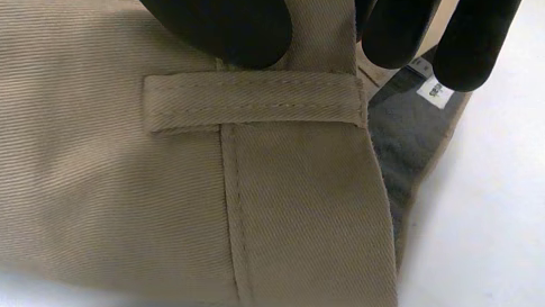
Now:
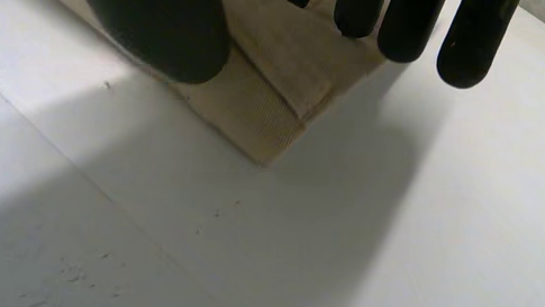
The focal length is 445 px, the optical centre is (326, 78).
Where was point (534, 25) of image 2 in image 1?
out of view
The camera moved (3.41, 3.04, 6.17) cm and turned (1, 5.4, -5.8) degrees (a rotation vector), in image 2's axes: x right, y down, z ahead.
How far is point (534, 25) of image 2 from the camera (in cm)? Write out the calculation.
In image 1: out of view, so can't triangulate
Estimated depth ≈ 50.1 cm
